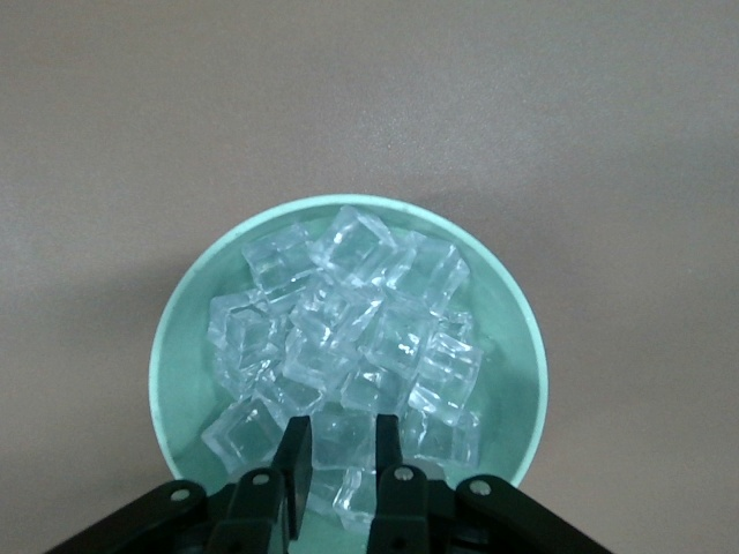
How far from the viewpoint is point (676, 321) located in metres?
0.201

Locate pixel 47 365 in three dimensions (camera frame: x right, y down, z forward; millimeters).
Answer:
(-148, 40, 202)

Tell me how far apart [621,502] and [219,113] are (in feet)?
0.843

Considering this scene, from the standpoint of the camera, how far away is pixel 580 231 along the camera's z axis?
194 mm

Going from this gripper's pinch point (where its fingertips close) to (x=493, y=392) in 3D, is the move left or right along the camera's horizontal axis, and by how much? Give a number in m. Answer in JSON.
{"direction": "right", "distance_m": 0.059}

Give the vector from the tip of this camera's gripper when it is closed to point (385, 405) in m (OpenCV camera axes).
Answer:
(0.016, -0.009, 0.013)

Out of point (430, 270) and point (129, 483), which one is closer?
point (430, 270)

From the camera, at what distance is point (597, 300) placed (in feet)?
0.653

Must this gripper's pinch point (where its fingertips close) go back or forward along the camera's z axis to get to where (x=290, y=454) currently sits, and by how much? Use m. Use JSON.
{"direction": "back", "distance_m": 0.032}

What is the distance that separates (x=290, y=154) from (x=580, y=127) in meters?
0.123

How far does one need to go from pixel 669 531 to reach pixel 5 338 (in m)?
0.325

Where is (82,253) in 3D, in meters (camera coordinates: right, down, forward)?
(-0.127, -0.011, 0.195)

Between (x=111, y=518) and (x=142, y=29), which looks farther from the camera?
(x=142, y=29)

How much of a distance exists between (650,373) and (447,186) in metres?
0.128

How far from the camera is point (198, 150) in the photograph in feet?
0.620

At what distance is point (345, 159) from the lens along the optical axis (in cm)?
19.0

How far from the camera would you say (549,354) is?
202mm

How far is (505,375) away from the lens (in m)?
0.168

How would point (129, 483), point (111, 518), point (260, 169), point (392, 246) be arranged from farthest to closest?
1. point (129, 483)
2. point (260, 169)
3. point (392, 246)
4. point (111, 518)

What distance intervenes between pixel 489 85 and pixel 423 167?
43mm

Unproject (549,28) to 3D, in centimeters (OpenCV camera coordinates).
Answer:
(7.3, -10.3, 18.3)

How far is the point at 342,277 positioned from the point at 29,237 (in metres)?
0.142

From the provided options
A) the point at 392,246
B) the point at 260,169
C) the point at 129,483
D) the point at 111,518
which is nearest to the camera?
the point at 111,518

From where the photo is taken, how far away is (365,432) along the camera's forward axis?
176 millimetres

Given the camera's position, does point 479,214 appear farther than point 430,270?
Yes

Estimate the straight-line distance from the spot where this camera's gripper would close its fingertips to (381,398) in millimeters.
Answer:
23

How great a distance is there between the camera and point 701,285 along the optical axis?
0.650 feet
